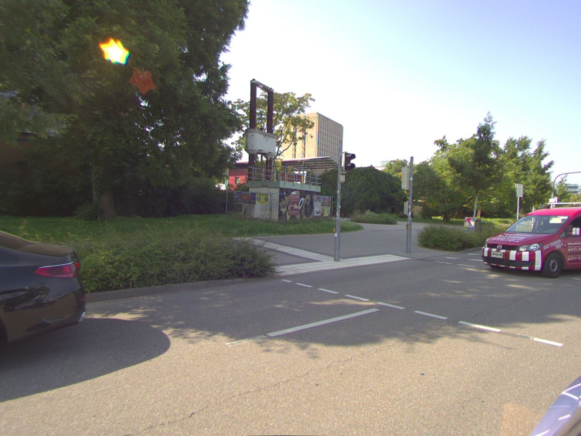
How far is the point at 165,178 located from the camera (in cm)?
1409

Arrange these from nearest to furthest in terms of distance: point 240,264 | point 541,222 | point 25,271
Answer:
point 25,271 → point 240,264 → point 541,222

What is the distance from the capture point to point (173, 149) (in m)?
14.2

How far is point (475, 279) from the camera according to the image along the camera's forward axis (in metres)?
8.26

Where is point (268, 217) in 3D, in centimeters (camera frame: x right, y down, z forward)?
(-126, -3, 2040)

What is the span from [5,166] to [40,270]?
76.9 ft

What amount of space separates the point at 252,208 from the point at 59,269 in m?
18.6

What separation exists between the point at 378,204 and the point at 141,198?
27985mm

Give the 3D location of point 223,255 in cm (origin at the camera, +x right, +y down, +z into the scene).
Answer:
(-139, 75, 750)

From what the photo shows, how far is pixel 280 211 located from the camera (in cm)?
2168

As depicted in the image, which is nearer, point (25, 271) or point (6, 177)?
point (25, 271)

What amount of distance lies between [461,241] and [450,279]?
698 centimetres

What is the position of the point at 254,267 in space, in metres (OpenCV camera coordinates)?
(-0.82, 1.07, 8.05)

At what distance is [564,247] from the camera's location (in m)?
9.13

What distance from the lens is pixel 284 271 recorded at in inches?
348

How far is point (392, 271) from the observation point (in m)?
9.21

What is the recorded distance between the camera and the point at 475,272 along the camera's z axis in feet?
30.3

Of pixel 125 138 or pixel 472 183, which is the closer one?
pixel 125 138

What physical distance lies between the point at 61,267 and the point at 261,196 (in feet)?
55.3

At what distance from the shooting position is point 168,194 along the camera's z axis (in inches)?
907

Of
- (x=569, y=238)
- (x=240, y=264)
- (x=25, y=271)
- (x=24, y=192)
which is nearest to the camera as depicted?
(x=25, y=271)

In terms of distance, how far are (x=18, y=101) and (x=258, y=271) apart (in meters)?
5.15

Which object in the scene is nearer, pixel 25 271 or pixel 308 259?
pixel 25 271
